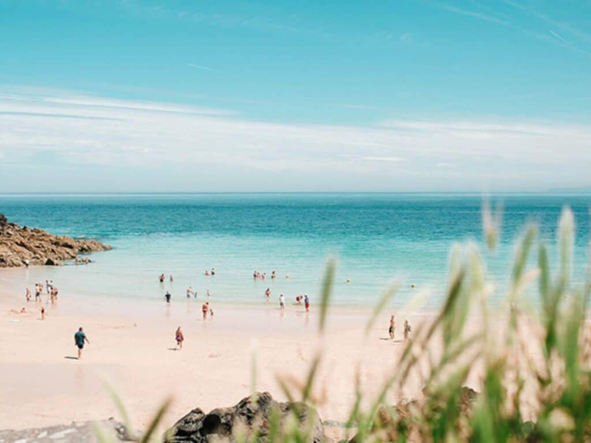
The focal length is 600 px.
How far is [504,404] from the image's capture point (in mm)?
1250

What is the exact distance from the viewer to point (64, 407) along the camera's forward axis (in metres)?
17.2

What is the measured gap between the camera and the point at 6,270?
5094 cm

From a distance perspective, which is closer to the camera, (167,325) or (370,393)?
(370,393)

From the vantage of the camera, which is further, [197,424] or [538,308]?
[197,424]

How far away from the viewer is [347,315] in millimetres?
34375

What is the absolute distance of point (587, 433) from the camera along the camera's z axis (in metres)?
1.34

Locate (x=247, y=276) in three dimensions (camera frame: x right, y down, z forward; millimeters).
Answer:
(-3991, 4620, 50469)

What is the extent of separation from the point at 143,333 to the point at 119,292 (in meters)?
14.3

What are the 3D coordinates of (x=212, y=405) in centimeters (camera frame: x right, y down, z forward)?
(-245, 541, 1772)

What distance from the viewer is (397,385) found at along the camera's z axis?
144 cm

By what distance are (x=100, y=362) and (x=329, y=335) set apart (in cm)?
970

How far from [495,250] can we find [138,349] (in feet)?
84.2

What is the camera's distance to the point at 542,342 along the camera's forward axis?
1.29 m

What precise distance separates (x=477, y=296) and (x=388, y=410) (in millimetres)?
438

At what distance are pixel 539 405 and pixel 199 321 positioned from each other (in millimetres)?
32194

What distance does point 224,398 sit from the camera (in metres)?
18.6

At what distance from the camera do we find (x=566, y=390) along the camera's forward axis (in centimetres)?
113

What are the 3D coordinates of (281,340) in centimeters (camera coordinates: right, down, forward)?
(-63, 554, 2800)

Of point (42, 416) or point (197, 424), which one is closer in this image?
point (197, 424)

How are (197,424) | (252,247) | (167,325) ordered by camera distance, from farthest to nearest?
(252,247)
(167,325)
(197,424)

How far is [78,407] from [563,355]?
17999mm

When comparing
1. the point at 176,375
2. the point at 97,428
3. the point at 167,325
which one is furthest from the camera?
the point at 167,325
